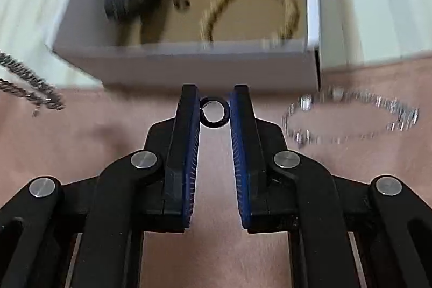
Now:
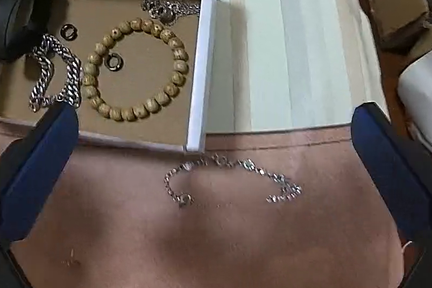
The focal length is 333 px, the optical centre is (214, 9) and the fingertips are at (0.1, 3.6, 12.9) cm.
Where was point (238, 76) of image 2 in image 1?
[345, 16]
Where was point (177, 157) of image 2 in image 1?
[293, 94]
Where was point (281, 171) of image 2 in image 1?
[397, 97]
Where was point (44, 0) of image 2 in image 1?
out of view
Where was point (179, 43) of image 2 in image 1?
out of view
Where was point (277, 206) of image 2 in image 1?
[396, 134]
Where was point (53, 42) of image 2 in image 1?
[167, 13]
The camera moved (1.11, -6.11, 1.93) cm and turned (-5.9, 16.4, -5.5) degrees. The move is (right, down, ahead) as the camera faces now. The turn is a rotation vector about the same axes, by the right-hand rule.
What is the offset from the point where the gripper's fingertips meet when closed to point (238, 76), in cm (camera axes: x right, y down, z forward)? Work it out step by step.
Match in image 1: (345, 16)
Lens distortion: small
With the camera's turn undone = (345, 16) rotated by (5.9, -16.4, 5.5) degrees = (244, -11)
Shift in y = -11 − 76 = -87 px
Pixels from centre = -11 − 9 = -20 px
Depth = (focal length × move down − pixels from centre × move ahead) ÷ shift = (333 × (-6.11) − (-20) × 1.93) ÷ (-87) = (-2034.63 − (-38.6)) ÷ (-87) = -1996.03 ÷ (-87) = 22.9 cm
Right of the camera = (x − centre x) × depth ÷ focal length = (238 − 214) × 22.9 ÷ 333 = 1.7 cm
Down from the camera = (y − centre y) × depth ÷ focal length = (76 − 9) × 22.9 ÷ 333 = 4.6 cm
From the fingertips = (right, down, depth) − fingertips = (1.7, 4.6, 22.9) − (0.1, 3.6, 12.9) = (1.6, 1.0, 10.0) cm
Between the fingers? no
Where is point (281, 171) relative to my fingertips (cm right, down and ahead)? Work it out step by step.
Match in image 1: (397, 97)
Lens distortion: large, but it has little effect on this depth
With the camera's turn undone = (397, 97) rotated by (5.9, -16.4, 5.5) degrees = (278, 65)
Shift in y = 65 − 171 = -106 px
Pixels from centre = 65 − 9 = 56 px
Depth = (focal length × move down − pixels from centre × move ahead) ÷ shift = (333 × (-6.11) − 56 × 1.93) ÷ (-106) = (-2034.63 − 108.08) ÷ (-106) = -2142.71 ÷ (-106) = 20.2 cm
Right of the camera ≈ 4.5 cm
Down from the camera ≈ 10.9 cm
From the fingertips = (right, down, depth) − fingertips = (4.5, 10.9, 20.2) − (0.1, 3.6, 12.9) = (4.4, 7.3, 7.3) cm
Between the fingers? no
